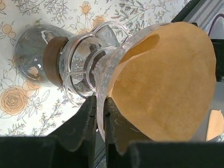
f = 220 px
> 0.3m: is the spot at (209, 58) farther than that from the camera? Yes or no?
no
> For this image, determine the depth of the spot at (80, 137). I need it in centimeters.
8.0cm
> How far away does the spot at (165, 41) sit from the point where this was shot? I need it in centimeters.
16.8cm
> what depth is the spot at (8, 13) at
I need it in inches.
10.9in
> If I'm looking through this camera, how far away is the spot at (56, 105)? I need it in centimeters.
35.3cm
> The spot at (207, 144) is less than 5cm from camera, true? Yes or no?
yes
